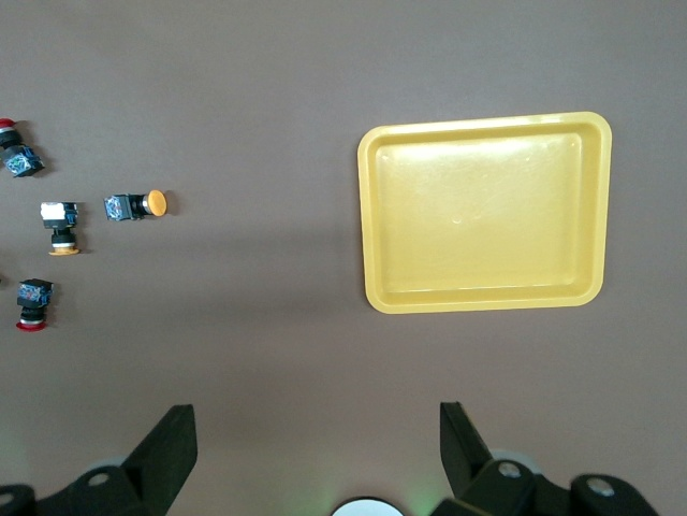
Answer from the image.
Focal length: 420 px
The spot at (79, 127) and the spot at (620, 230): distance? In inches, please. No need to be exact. 32 inches
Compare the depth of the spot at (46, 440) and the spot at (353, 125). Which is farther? The spot at (46, 440)
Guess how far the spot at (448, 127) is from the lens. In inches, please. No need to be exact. 22 inches
